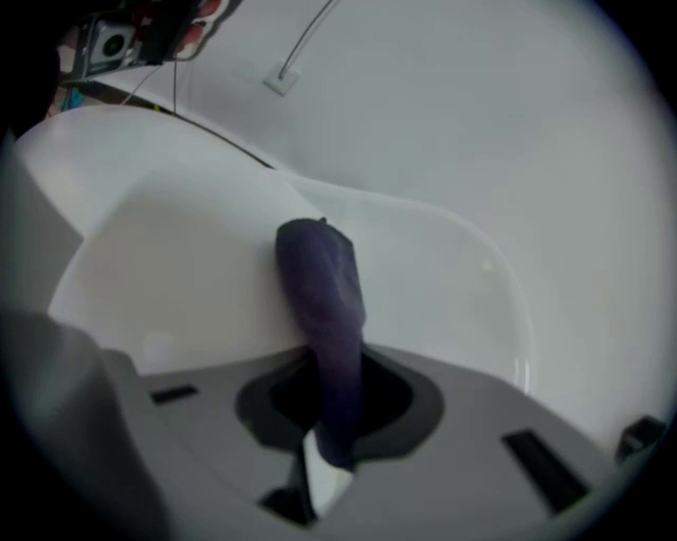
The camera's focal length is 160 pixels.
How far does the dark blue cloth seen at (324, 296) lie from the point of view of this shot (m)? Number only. 0.099
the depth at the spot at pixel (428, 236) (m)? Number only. 0.187
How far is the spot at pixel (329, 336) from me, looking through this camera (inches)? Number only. 3.7
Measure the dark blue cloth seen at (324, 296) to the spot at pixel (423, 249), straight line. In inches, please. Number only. 5.9
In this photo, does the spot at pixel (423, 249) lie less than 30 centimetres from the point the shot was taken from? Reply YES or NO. YES
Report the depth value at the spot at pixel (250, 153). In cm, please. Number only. 50.4
